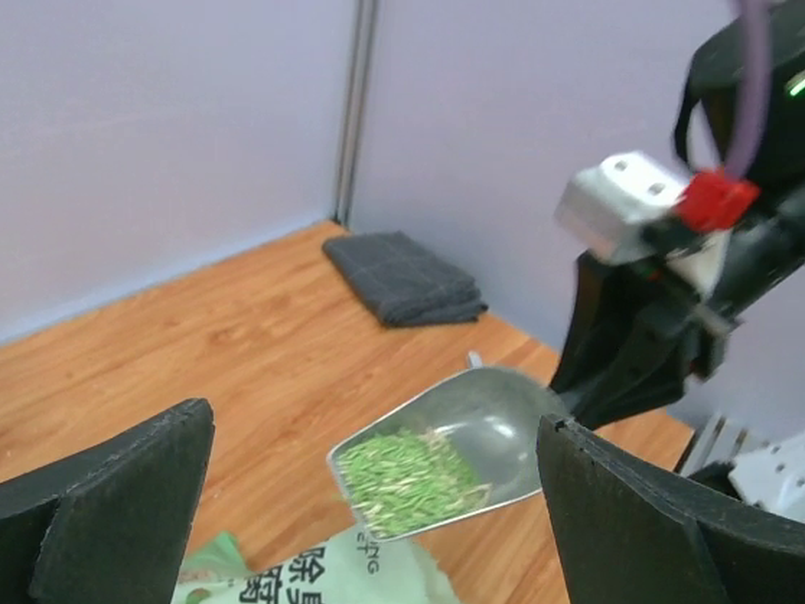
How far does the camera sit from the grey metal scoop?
About 0.352 m.

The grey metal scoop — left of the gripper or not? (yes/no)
No.

